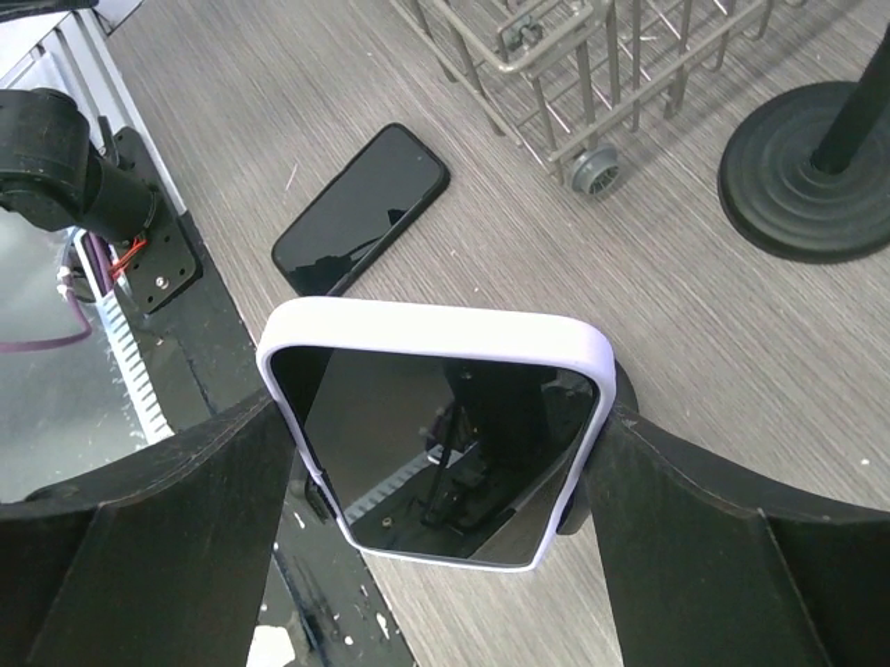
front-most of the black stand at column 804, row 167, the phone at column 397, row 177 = The black stand
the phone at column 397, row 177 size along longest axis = 6 inches
